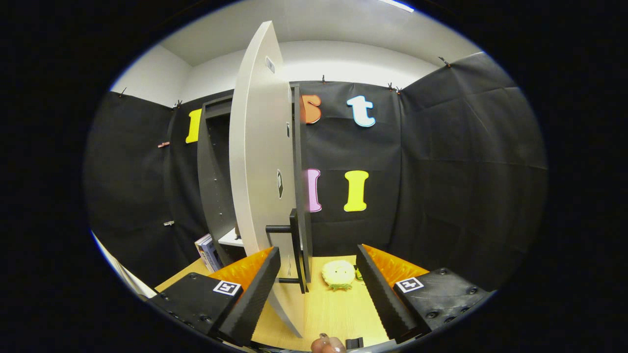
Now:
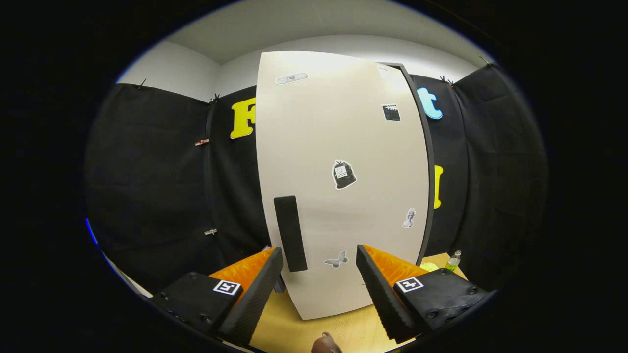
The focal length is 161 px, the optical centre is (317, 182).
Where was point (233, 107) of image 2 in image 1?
[190, 114]
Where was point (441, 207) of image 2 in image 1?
[367, 211]
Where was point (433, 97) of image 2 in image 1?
[370, 105]
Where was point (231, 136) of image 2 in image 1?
[186, 141]
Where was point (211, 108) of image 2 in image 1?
[173, 113]
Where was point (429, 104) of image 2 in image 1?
[362, 112]
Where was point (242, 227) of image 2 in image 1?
[192, 219]
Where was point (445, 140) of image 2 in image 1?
[374, 147]
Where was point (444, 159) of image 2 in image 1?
[371, 164]
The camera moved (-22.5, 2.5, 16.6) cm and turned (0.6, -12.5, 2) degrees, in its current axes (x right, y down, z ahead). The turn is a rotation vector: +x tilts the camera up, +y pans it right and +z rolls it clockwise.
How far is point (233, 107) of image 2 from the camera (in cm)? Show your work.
Match in image 1: (190, 114)
Lens distortion: too large to triangulate
Estimated depth ≈ 89.4 cm
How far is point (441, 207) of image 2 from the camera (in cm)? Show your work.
Match in image 1: (367, 211)
Lens distortion: too large to triangulate
Estimated depth ≈ 82.5 cm
